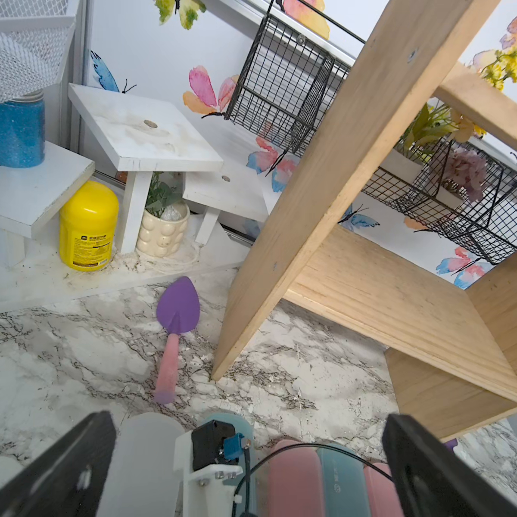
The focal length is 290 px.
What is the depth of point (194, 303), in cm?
50.5
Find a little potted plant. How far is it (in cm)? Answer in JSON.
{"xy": [156, 244], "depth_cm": 50.9}
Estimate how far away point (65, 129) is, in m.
0.57
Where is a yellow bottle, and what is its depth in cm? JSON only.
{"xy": [90, 210], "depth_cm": 38.3}
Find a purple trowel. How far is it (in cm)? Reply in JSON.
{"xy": [179, 309], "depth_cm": 48.9}
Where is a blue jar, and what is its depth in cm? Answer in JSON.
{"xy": [10, 126], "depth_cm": 29.9}
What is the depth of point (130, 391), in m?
0.38
